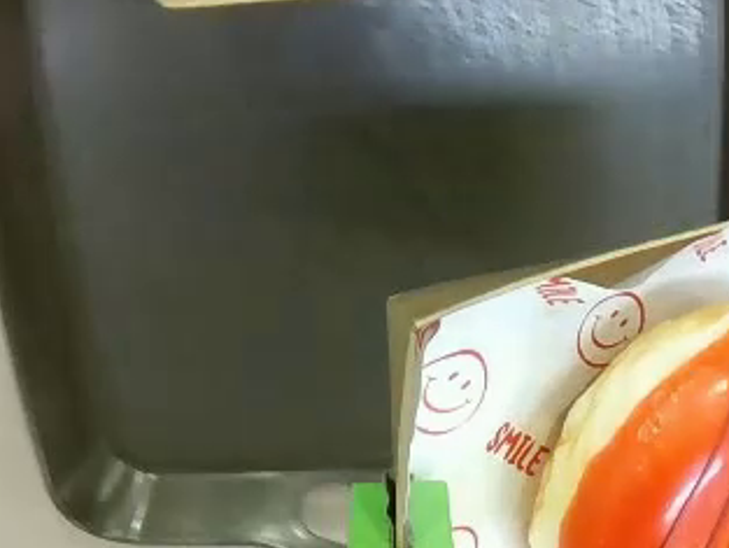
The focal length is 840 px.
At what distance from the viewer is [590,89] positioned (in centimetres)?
29.0

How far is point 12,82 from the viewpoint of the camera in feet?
0.952

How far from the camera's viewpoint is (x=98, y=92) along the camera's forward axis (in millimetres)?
295

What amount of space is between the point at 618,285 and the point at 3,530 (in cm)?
32.0

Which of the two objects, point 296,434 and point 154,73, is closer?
point 154,73

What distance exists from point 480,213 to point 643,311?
0.480 ft

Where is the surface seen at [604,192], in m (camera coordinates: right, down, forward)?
(0.088, -0.030, 0.302)

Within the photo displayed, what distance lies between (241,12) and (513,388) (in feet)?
0.614

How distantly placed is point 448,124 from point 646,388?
0.165 metres

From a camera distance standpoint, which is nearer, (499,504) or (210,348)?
(499,504)

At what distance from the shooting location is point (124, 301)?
32.0cm

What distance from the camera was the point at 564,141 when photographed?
29.7 centimetres

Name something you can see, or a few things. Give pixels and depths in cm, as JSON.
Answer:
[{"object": "red donut", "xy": [709, 481], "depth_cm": 15.3}]

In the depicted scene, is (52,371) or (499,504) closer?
(499,504)

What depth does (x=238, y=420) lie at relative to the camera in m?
0.337

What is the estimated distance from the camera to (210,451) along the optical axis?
0.342 m

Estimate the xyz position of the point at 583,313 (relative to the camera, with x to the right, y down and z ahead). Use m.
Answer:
(0.042, 0.008, 0.157)

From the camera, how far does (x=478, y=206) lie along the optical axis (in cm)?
30.6
